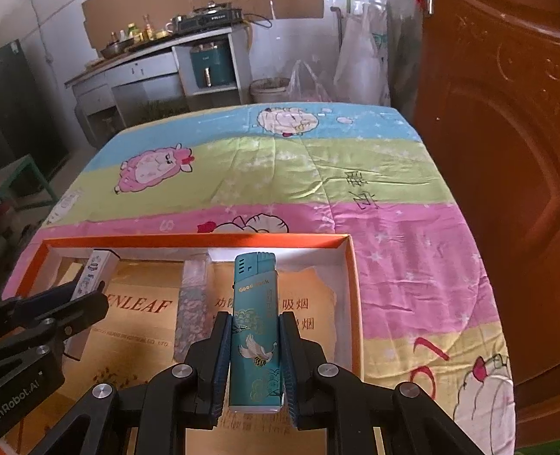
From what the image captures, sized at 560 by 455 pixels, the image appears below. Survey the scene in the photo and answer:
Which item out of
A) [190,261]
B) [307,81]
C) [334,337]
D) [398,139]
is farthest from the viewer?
[307,81]

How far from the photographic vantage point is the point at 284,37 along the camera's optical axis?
4.757 ft

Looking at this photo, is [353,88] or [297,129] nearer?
[297,129]

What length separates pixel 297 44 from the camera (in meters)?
1.483

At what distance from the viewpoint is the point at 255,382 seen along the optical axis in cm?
9.0

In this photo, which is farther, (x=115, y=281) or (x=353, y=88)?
(x=353, y=88)

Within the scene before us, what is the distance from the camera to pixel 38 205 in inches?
48.82

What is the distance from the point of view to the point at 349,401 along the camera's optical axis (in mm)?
58

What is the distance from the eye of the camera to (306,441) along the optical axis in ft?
0.366

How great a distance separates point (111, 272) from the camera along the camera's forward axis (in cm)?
15.2

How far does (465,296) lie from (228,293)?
0.607 ft

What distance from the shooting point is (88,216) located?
0.268m

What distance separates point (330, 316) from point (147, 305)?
13.4cm

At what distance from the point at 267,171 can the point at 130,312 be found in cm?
19.3

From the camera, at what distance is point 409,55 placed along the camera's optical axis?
1012 mm

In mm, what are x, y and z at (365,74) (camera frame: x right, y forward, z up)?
(391, 1005, 686)

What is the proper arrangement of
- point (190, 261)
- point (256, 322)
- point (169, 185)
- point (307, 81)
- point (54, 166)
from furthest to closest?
point (54, 166) → point (307, 81) → point (169, 185) → point (190, 261) → point (256, 322)

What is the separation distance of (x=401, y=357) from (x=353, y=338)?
45mm

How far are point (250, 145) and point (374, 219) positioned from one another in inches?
7.09

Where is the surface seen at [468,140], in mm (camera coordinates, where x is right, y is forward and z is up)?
(455, 495, 217)

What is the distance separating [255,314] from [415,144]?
0.322 meters

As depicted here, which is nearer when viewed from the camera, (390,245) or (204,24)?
(390,245)

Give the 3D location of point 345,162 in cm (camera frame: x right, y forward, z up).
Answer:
(7.4, 28.8, 7.4)
